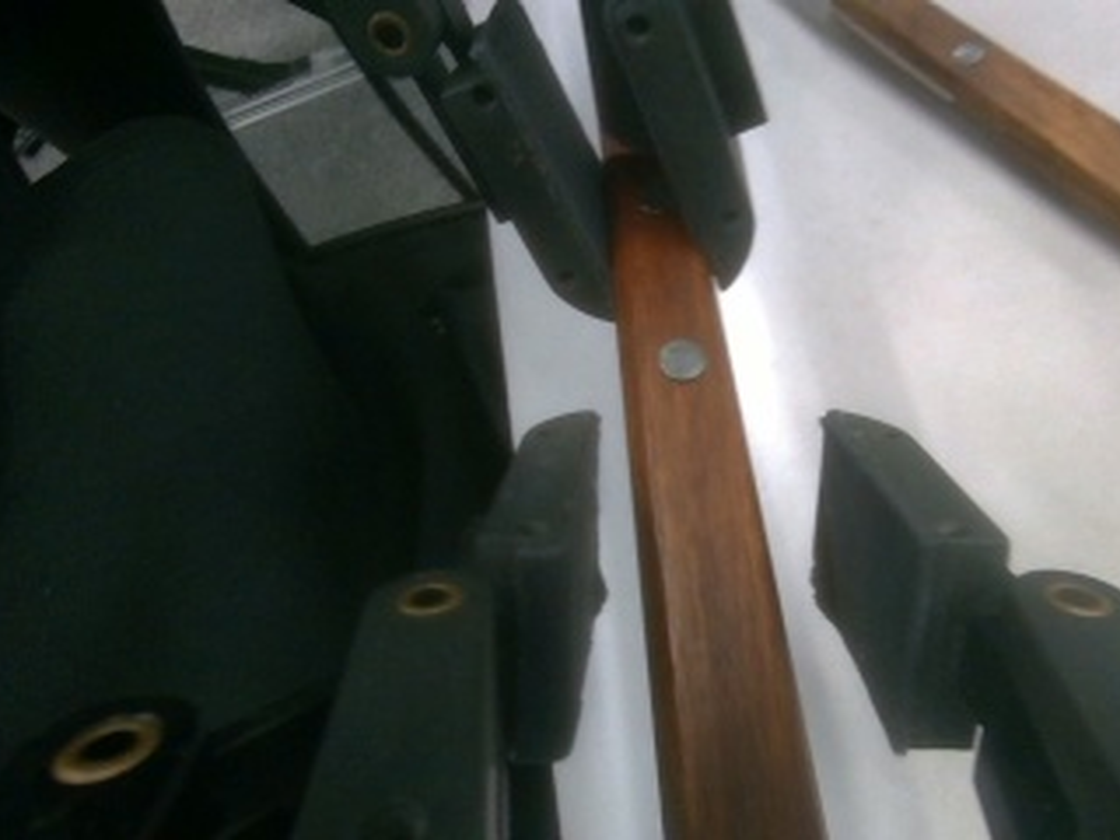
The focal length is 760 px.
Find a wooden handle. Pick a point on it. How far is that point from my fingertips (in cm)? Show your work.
Where the fingertips would meet: pixel (703, 464), depth ≈ 11.2 cm
Wooden handle: pixel (1114, 173), depth ≈ 14.7 cm
Ahead = object depth - fingertip depth = 14.7 - 11.2 = 3.5 cm
Right of the fingertips ≈ 8.3 cm
Down from the fingertips ≈ -5.5 cm
Straight-line distance = √(ahead² + right² + down²) = √(3.5² + 8.3² + (-5.5)²) = 10.6 cm
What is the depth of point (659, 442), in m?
0.09
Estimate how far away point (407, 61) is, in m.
0.09
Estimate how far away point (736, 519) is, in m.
0.09
